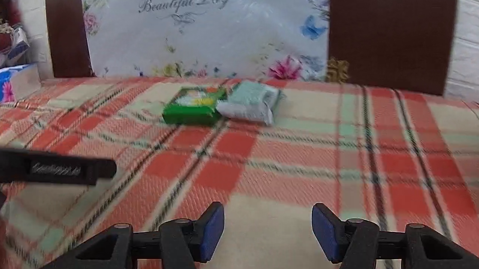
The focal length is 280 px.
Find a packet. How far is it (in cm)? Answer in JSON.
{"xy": [252, 103], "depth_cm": 27.2}
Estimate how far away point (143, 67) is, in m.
0.459
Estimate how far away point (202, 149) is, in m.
0.244
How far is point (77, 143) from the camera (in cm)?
25.1
